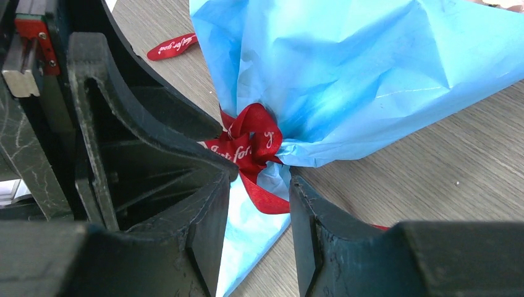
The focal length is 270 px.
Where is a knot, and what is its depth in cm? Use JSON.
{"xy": [248, 145], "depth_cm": 20.0}
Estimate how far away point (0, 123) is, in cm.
8.5
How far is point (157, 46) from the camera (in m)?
0.37
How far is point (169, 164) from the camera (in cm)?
13.8
